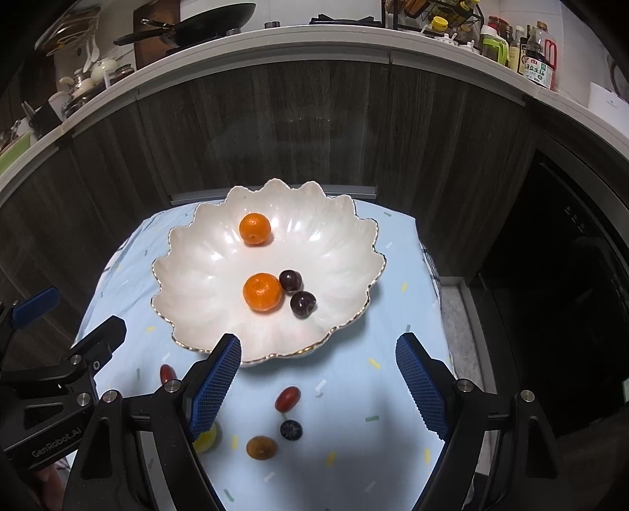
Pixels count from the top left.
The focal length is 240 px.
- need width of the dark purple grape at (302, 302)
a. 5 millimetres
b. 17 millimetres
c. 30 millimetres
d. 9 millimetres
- c. 30 millimetres
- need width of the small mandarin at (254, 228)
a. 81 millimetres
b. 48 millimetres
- b. 48 millimetres
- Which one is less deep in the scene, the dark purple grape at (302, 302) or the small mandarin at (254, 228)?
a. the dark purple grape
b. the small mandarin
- a. the dark purple grape
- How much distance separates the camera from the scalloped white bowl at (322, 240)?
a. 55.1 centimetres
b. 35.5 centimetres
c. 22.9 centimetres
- b. 35.5 centimetres
